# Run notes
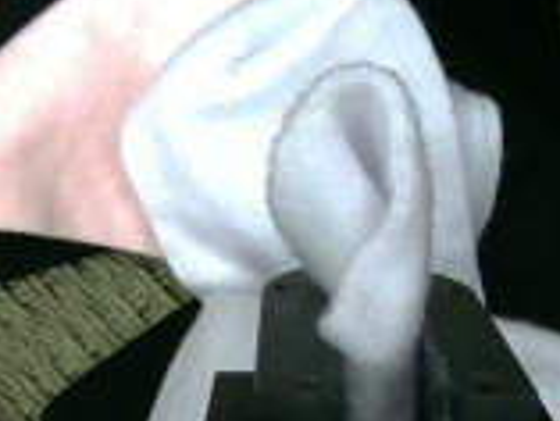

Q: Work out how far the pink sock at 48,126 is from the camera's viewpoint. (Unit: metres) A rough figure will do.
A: 0.20 meters
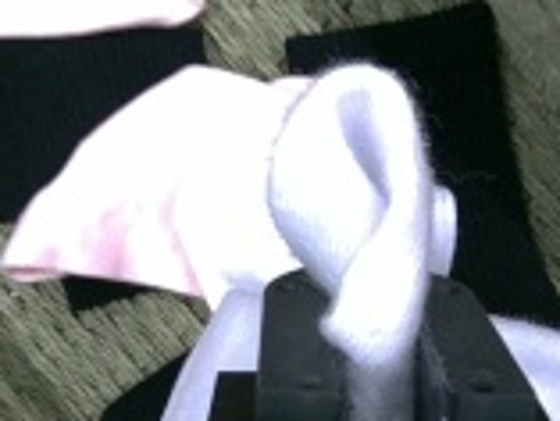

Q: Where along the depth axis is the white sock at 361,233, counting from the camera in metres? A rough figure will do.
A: 0.09 meters
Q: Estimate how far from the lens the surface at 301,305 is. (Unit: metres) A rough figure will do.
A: 0.10 meters
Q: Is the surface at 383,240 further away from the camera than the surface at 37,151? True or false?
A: false
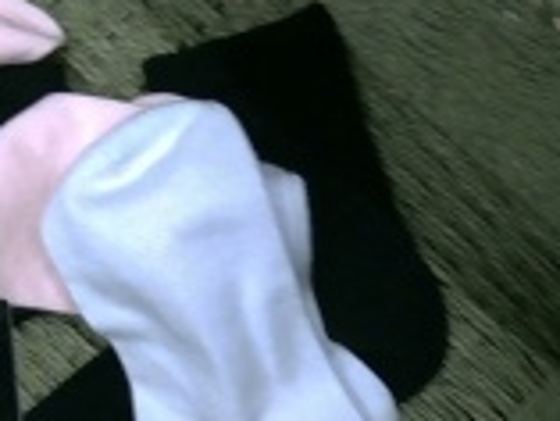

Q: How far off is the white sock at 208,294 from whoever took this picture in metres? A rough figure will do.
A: 0.25 meters
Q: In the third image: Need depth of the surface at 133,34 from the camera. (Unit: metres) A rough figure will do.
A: 0.31 meters
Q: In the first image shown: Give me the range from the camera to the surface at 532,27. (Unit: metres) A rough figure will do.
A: 0.21 meters
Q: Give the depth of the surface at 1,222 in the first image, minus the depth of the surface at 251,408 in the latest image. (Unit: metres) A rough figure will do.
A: -0.07 meters
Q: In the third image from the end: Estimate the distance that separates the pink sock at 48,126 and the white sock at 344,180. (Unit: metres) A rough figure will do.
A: 0.13 meters
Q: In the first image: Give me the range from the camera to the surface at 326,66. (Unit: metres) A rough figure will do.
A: 0.17 meters
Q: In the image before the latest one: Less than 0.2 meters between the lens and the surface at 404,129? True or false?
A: true
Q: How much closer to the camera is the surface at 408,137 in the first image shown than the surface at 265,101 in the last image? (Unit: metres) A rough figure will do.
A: 0.20 meters
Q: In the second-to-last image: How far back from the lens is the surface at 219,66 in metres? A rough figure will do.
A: 0.29 meters
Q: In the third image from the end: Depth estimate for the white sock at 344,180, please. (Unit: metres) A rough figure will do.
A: 0.09 meters
